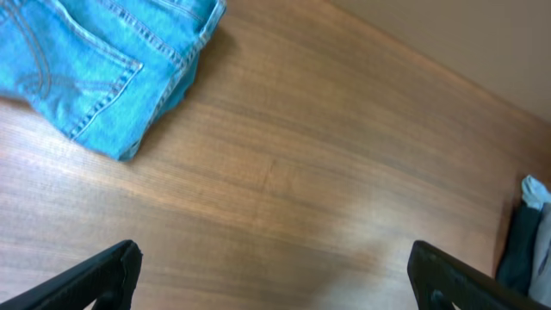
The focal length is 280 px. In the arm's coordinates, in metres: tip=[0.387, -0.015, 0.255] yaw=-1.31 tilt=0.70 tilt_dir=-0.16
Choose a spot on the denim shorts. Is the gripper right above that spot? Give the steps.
Denim shorts: pixel (100, 55)
Spot straight below the gripper: (204, 218)
Error right in the picture ≈ -0.122 m
Error up in the picture ≈ 0.172 m
Picture right, in the arm's axes = (cos(yaw), sin(yaw)) = (cos(-1.31), sin(-1.31)) = (0.258, -0.966)
Picture up, in the arm's axes = (-sin(yaw), cos(yaw)) = (0.966, 0.258)
Move = error right × picture right + error up × picture up = -0.122 × (0.258, -0.966) + 0.172 × (0.966, 0.258) = (0.135, 0.162) m
Goal = tip + move = (0.387, -0.015) + (0.135, 0.162) = (0.522, 0.147) m
Length of the move = √(0.135² + 0.162²) = 0.211 m
Lined up (within 0.02 m)? 0.211 ≥ 0.02, so no
